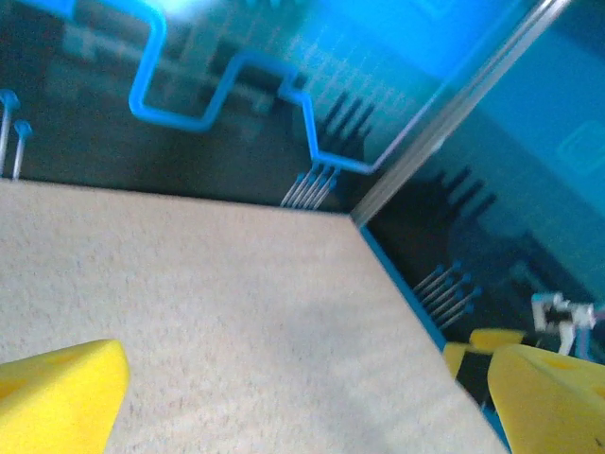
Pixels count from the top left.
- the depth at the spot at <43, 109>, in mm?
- 465 millimetres.
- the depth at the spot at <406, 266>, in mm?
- 949 millimetres.
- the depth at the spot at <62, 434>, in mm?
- 72 millimetres.
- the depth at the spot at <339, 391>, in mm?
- 575 millimetres.
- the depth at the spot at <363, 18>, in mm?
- 585 millimetres.
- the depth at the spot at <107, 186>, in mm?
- 597 millimetres.
